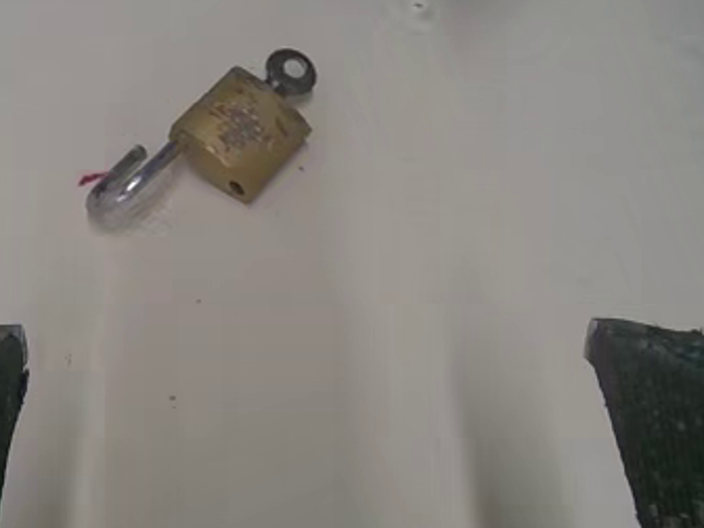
The range from the camera to the padlock @ (244, 135) is 0.178 m.
The surface at (204, 78) lies at roughly 0.199 m from the camera.
The surface at (292, 93) sits 0.195 m from the camera.
In the depth comparison of the surface at (447, 520) and the surface at (116, 107), the closer one is the surface at (447, 520).
The distance from the camera to the surface at (482, 353) is 0.162 m.
From the surface at (447, 520) to the padlock @ (244, 135) it is 0.089 m.
The surface at (225, 191) is at a depth of 0.179 m.
